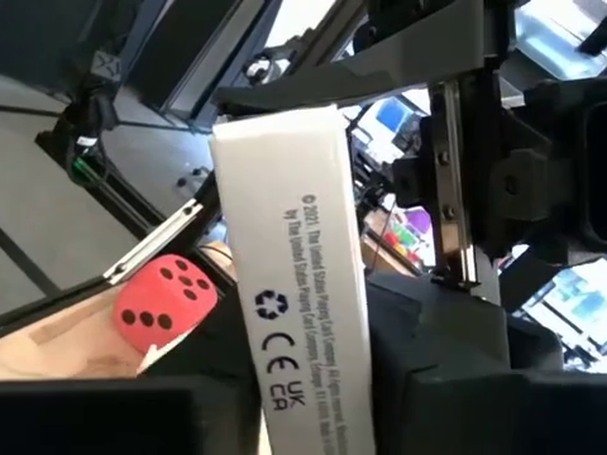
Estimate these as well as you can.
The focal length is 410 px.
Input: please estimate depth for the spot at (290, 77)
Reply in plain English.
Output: Estimated at 118 mm.
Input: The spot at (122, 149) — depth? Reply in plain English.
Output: Looks like 2579 mm.
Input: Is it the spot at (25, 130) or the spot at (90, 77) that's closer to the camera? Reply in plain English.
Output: The closer one is the spot at (90, 77).
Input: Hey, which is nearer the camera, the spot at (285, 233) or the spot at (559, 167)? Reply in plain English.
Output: Closer: the spot at (285, 233)
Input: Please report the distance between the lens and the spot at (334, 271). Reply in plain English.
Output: Looks like 63 mm.
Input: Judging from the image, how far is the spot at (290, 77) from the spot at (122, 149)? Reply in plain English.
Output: Roughly 2768 mm in a straight line.
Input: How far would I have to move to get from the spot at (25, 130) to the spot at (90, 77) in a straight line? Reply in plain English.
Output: Roughly 2018 mm in a straight line.
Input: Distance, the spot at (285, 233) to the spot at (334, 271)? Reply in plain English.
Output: ~10 mm
